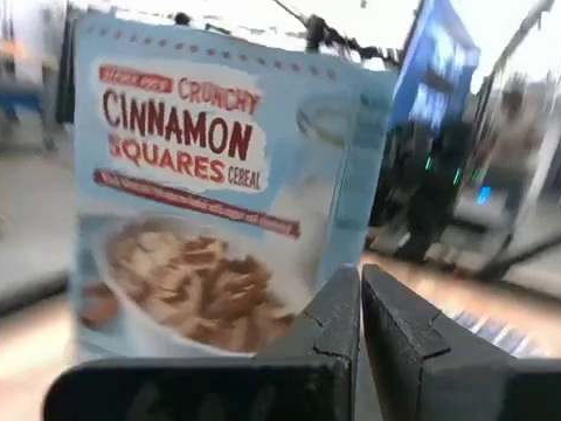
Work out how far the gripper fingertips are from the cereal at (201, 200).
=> 0.192 meters
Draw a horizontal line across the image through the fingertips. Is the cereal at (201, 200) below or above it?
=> above
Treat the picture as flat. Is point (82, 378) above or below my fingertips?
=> below
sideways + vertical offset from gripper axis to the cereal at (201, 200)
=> left by 0.100 meters, down by 0.028 meters
